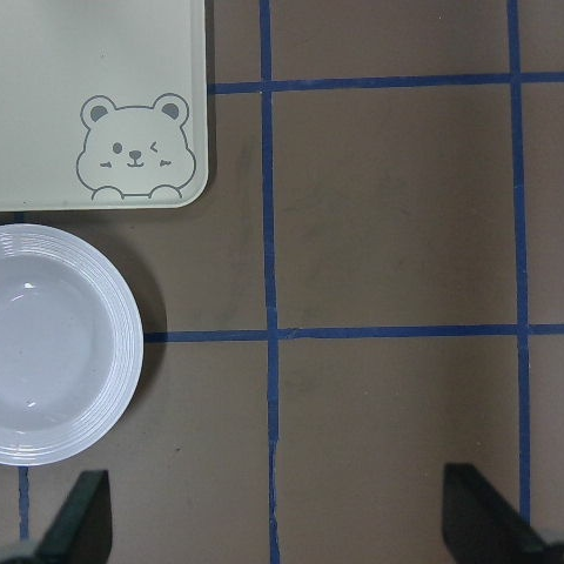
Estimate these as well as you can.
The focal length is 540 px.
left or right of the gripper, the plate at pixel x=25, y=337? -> Left.
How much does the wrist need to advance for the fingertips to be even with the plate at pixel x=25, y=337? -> 36.5cm.
